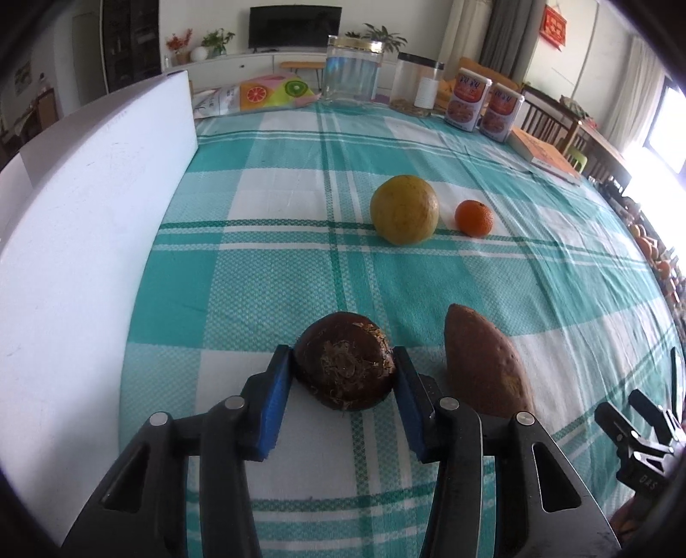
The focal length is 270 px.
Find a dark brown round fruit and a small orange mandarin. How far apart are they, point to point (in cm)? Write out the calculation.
Dark brown round fruit: pixel (345, 360), depth ~ 10.2 cm
Small orange mandarin: pixel (473, 217), depth ~ 19.3 cm
Gap in the image plane ~ 13.7 cm
Depth gap = 19.3 - 10.2 = 9.1 cm
Distance = sqrt(gap in the image plane**2 + depth gap**2) = sqrt(13.7**2 + 9.1**2) = 16.4 cm
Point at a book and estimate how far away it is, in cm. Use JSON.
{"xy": [545, 155], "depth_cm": 38.7}
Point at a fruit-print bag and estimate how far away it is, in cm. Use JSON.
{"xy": [274, 92], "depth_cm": 30.9}
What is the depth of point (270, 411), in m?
0.075
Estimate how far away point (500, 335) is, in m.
0.115
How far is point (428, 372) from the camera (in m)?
0.134
